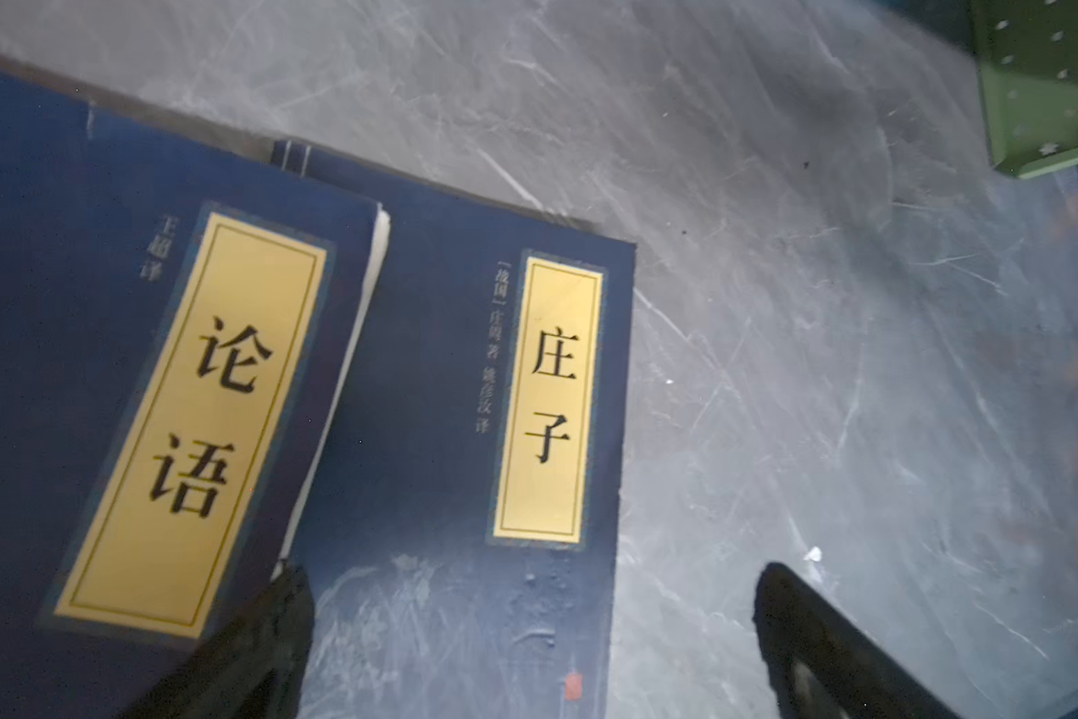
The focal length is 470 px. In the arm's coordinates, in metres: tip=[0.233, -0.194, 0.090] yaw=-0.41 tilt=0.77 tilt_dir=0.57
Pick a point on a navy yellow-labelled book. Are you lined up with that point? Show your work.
Navy yellow-labelled book: pixel (130, 284)
Going straight down, the gripper lands at: (443, 520)
Offset right in the picture ≈ -0.084 m
Offset up in the picture ≈ 0.064 m
Picture right, in the arm's axes = (cos(yaw), sin(yaw)) = (cos(-0.41), sin(-0.41)) = (0.917, -0.399)
Picture up, in the arm's axes = (-sin(yaw), cos(yaw)) = (0.399, 0.917)
Move = offset right * picture right + offset up * picture up = -0.084 * (0.917, -0.399) + 0.064 * (0.399, 0.917) = (-0.051, 0.092) m
Goal = tip + move = (0.233, -0.194) + (-0.051, 0.092) = (0.182, -0.102) m
Distance to move = sqrt((-0.051)^2 + 0.092^2) = 0.105 m
Lined up (within 0.02 m)? 0.105 >= 0.02, so no
